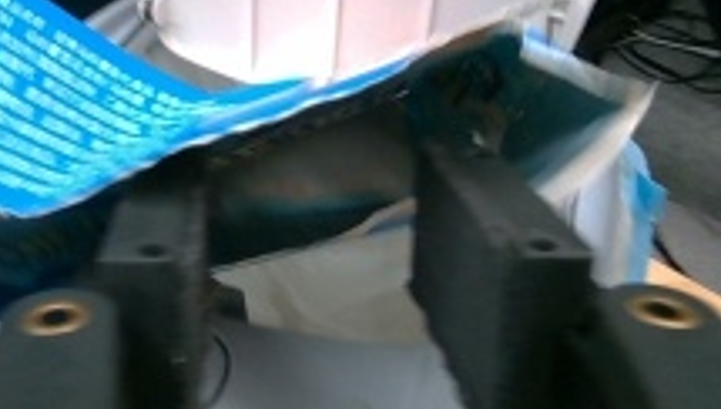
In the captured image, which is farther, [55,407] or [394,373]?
[394,373]

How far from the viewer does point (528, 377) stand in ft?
0.267

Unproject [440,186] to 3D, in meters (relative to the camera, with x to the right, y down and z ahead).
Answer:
(0.010, -0.002, 0.093)

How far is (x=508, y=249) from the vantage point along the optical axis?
77 mm

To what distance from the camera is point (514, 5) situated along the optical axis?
24.0 cm

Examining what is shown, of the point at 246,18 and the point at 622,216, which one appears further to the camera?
the point at 246,18

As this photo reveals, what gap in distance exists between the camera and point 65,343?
6.5cm

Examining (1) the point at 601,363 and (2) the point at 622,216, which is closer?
(1) the point at 601,363

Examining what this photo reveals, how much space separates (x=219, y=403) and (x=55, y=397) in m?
0.097

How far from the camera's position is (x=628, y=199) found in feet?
0.819

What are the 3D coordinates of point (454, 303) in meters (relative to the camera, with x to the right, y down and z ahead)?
(0.011, 0.011, 0.090)

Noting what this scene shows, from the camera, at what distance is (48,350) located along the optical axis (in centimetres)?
6.4

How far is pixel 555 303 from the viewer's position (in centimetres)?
7.8

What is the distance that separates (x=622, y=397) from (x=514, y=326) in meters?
0.013

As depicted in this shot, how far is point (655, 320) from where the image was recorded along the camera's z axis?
0.243 ft

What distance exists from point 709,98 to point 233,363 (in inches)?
73.32

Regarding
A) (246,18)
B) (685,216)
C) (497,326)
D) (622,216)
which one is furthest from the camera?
(685,216)

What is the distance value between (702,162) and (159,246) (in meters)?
1.732

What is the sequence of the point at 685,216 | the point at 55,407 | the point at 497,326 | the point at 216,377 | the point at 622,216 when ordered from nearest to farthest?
the point at 55,407
the point at 497,326
the point at 216,377
the point at 622,216
the point at 685,216

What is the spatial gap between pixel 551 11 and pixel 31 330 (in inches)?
8.17

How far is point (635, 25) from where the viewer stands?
1.914 meters

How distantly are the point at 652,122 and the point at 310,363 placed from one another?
172.4 cm

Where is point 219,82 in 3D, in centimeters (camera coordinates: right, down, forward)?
(-5.7, -4.9, 28.7)
